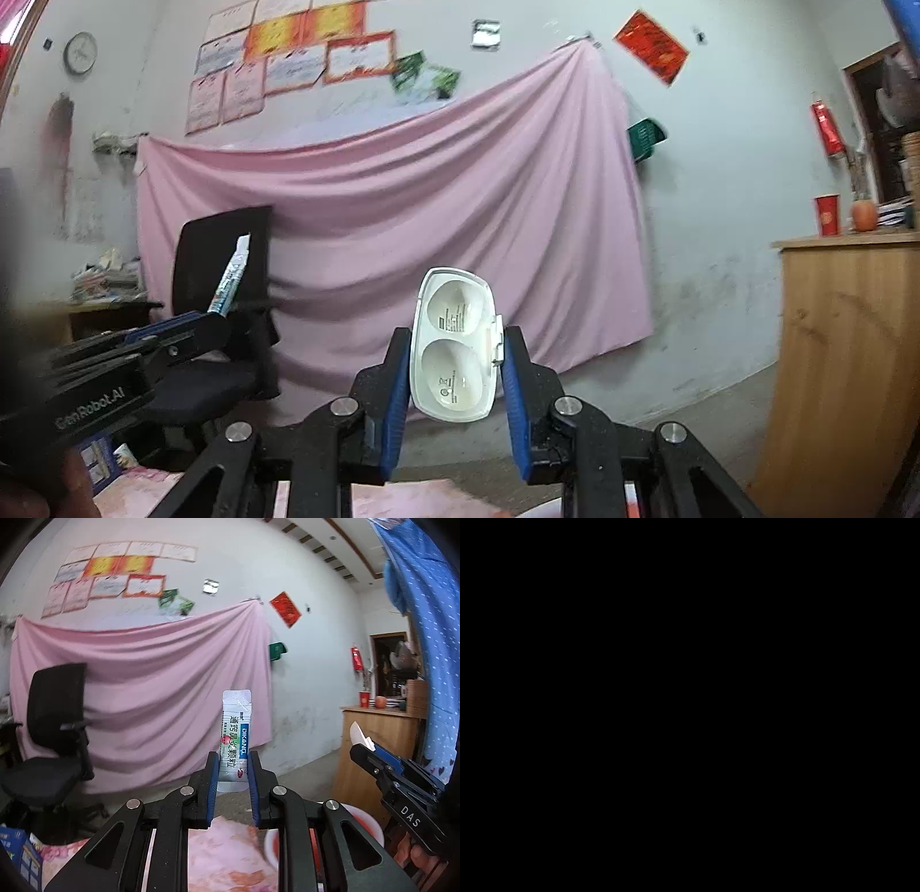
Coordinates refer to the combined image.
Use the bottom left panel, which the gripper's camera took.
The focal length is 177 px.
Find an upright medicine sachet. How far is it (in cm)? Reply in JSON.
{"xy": [236, 737], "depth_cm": 12.3}
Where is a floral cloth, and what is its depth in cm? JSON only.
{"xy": [227, 857], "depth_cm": 23.9}
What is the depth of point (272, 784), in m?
0.086
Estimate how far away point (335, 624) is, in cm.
190.4
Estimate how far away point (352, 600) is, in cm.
228.0
